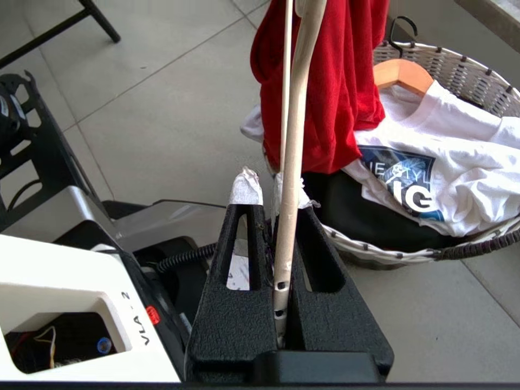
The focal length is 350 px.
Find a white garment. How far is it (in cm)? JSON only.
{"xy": [460, 161], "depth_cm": 46.4}
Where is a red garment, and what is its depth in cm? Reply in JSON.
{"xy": [344, 110], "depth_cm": 41.7}
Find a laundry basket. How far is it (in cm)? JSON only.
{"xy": [469, 79], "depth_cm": 52.7}
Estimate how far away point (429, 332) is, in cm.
70.9
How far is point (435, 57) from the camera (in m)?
0.54
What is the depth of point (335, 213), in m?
0.50
